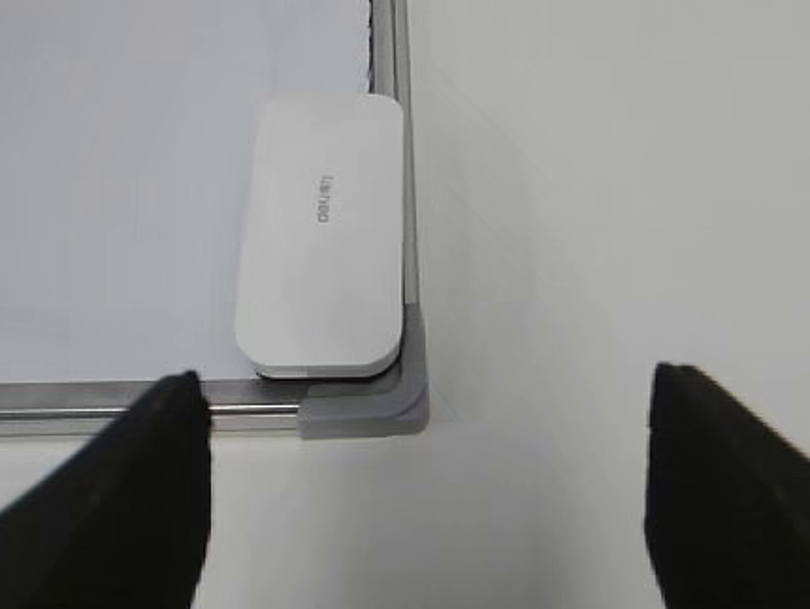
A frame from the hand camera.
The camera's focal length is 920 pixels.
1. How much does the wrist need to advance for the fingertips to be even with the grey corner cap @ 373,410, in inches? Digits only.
6.7
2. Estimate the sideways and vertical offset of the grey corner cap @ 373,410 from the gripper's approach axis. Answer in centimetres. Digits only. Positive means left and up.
(1.6, -11.6)
